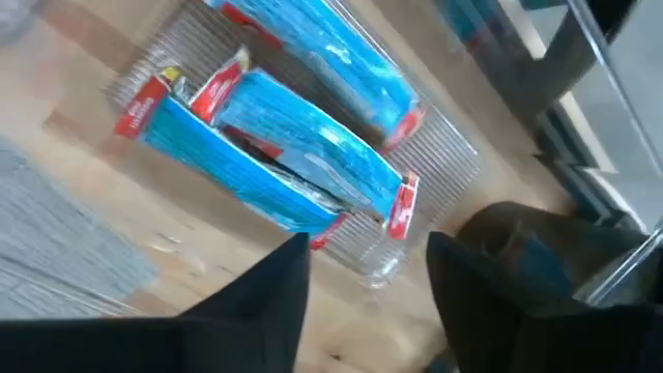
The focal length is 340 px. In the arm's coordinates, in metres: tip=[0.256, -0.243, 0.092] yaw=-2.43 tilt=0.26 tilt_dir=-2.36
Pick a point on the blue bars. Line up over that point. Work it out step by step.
Blue bars: at (295, 145)
Going straight down, the gripper lands at: (318, 175)
Error right in the picture ≈ -0.012 m
Error up in the picture ≈ 0.017 m
Picture right, in the arm's axes = (cos(yaw), sin(yaw)) = (cos(-2.43), sin(-2.43)) = (-0.757, -0.653)
Picture up, in the arm's axes = (-sin(yaw), cos(yaw)) = (0.653, -0.757)
Move = error right * picture right + error up * picture up = -0.012 * (-0.757, -0.653) + 0.017 * (0.653, -0.757) = (0.020, -0.005) m
Goal = tip + move = (0.256, -0.243) + (0.020, -0.005) = (0.276, -0.248) m
Length of the move = sqrt(0.020^2 + (-0.005)^2) = 0.021 m
Lined up to begin with (within 0.02 m)? 0.021 >= 0.02, so no
